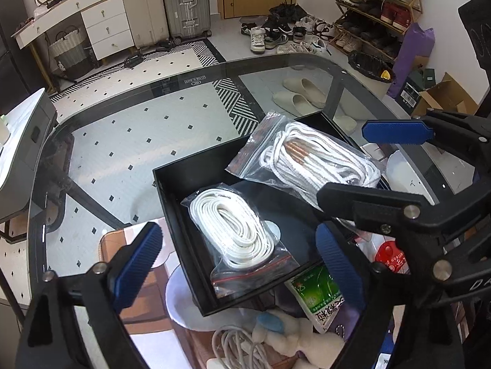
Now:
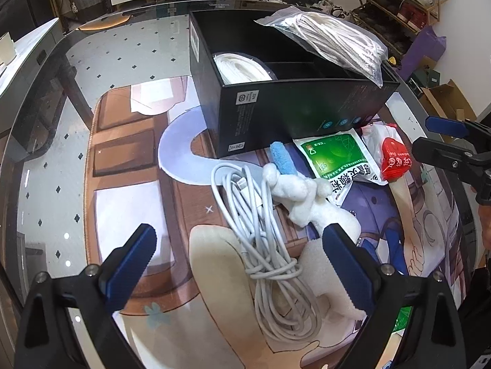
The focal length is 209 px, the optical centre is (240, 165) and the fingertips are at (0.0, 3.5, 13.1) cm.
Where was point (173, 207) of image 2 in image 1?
[189, 348]
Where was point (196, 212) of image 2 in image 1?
[208, 350]
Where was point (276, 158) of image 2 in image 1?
[263, 324]
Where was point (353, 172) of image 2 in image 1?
[340, 301]
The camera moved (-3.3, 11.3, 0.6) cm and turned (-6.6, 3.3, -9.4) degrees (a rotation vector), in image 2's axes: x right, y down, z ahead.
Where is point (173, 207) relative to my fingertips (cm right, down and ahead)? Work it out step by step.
Same point in image 1: (189, 348)
Lens distortion: too large to triangulate
Depth ≈ 14.3 cm
Right of the camera ≈ -4.8 cm
Down from the camera ≈ 3.0 cm
From the fingertips = (right, down, depth) - fingertips = (-4.8, 3.0, 14.3) - (0.0, 3.5, 13.1) = (-4.8, -0.5, 1.2) cm
Between the fingers? maybe
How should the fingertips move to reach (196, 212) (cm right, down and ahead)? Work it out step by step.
Same point in image 1: (208, 350)
Lens distortion: too large to triangulate
Depth ≈ 14.4 cm
Right of the camera = (x - centre x) × depth / focal length = (196 - 240) × 14.4 / 209 = -3.0 cm
Down from the camera = (y - centre y) × depth / focal length = (212 - 165) × 14.4 / 209 = 3.2 cm
From the fingertips = (right, down, depth) - fingertips = (-3.0, 3.2, 14.4) - (0.0, 3.5, 13.1) = (-3.0, -0.3, 1.3) cm
Between the fingers? maybe
